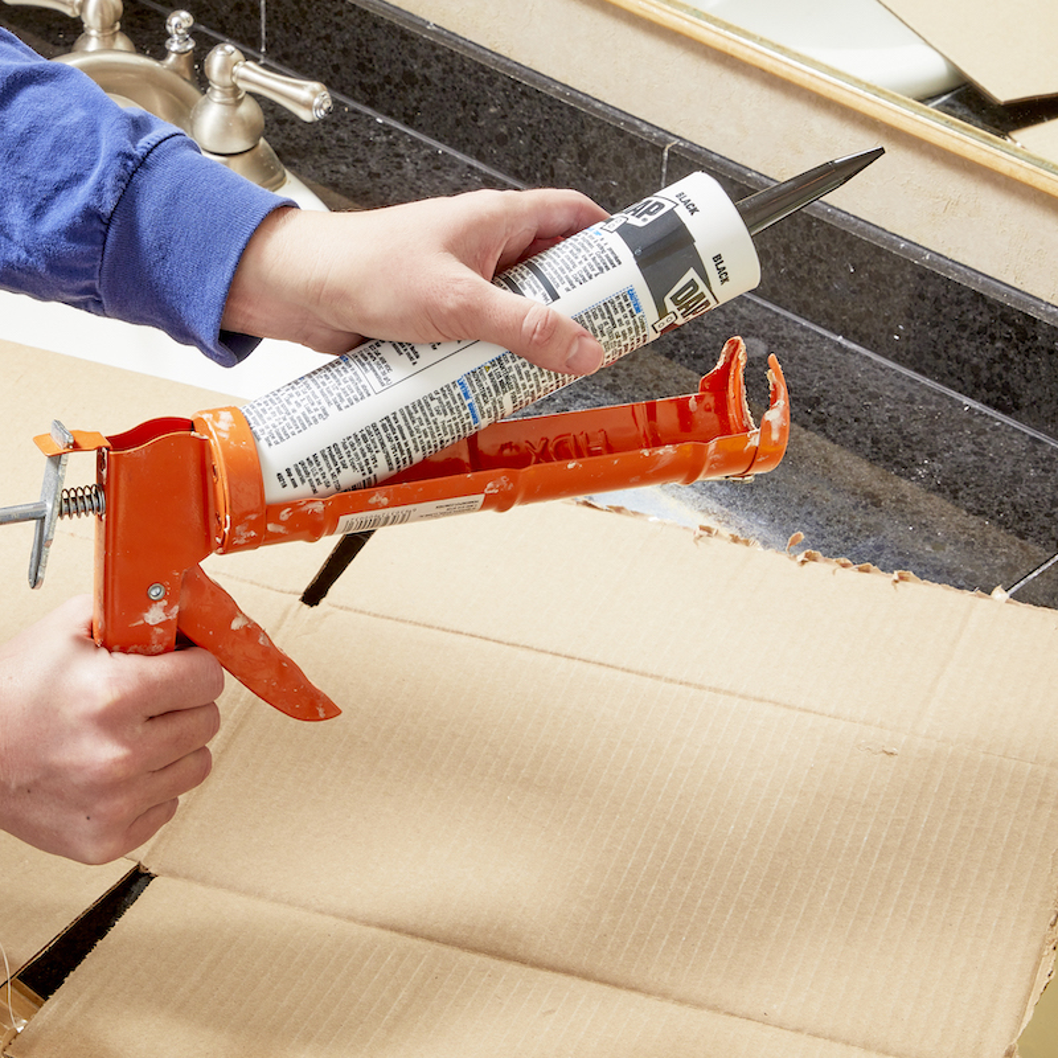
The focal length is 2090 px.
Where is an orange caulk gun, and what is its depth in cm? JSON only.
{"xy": [480, 471], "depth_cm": 84.7}
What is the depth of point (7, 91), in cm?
93.1
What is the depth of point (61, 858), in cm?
89.1
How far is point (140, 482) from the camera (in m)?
0.80
